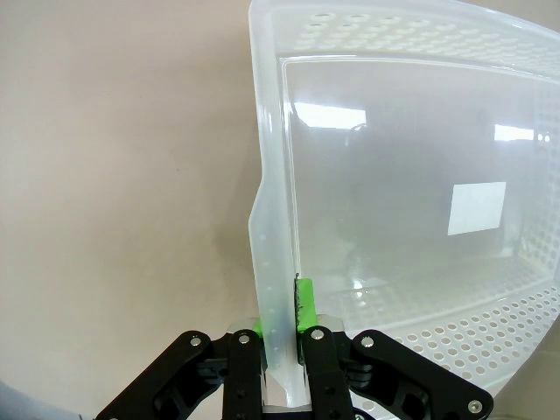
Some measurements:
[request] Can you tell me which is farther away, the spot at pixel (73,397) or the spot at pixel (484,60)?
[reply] the spot at pixel (73,397)
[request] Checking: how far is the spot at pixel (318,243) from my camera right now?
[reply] 20.3 centimeters
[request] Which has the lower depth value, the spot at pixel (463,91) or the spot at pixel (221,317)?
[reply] the spot at pixel (463,91)
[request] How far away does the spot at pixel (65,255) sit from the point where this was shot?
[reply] 20.9 centimeters
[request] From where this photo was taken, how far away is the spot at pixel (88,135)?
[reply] 17.8 centimeters
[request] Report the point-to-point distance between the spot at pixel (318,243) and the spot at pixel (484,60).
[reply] 16.5 centimeters
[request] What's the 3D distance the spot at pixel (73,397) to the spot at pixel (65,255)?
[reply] 21.5 centimeters
